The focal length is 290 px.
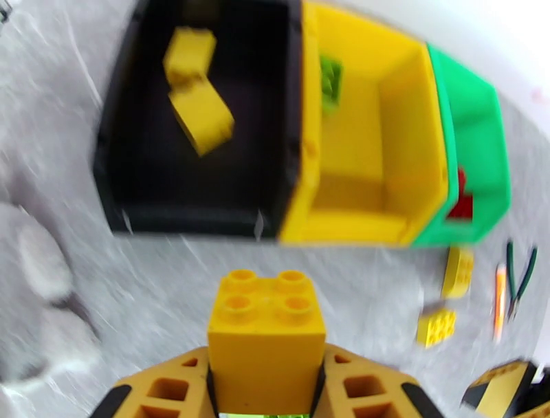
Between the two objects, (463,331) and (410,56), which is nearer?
(410,56)

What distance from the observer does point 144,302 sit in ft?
0.698

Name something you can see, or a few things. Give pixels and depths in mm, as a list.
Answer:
- black bin (199,210): 182 mm
- orange stick (500,303): 304 mm
- yellow bin (358,227): 209 mm
- green bin (481,130): 244 mm
- green brick (331,82): 229 mm

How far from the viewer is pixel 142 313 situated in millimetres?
212

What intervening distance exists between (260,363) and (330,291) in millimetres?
188

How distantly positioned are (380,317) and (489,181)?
191 mm

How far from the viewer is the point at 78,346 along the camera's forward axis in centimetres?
16.4

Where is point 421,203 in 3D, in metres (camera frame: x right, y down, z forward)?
(0.124, -0.009, 0.207)

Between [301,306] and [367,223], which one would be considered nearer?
[301,306]

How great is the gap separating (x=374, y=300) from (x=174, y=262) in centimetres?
18.7

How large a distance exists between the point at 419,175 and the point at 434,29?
0.772ft

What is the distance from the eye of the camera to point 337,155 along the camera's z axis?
0.816ft

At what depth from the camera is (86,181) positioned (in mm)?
204

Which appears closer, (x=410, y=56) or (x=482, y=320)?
(x=410, y=56)

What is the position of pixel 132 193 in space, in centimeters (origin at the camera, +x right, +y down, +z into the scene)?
(-10.1, -1.6, 20.1)

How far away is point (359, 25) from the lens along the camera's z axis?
17.9 cm

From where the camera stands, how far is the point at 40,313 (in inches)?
5.56

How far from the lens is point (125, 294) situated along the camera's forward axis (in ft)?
0.687
